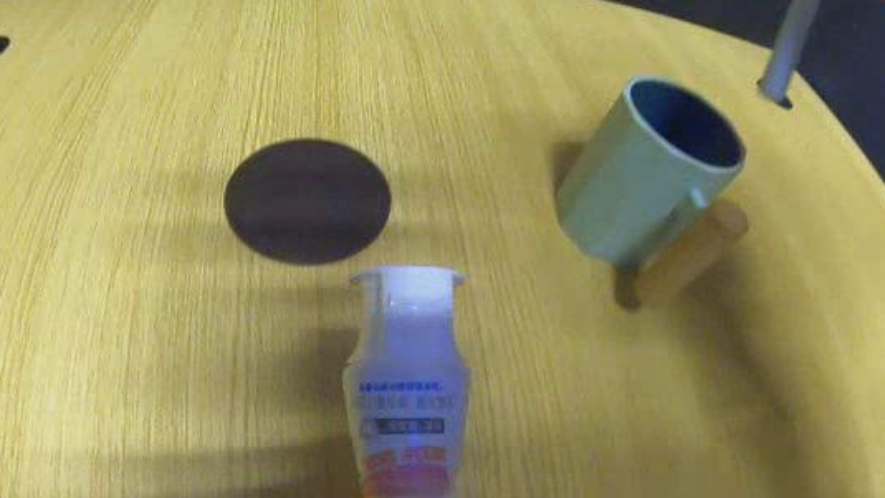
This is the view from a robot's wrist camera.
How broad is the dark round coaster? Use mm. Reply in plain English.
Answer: Probably around 89 mm.
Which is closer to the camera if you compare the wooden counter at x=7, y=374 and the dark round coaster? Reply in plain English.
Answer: The wooden counter sits closer.
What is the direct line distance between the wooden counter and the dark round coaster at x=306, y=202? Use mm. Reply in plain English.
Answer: Roughly 181 mm in a straight line.
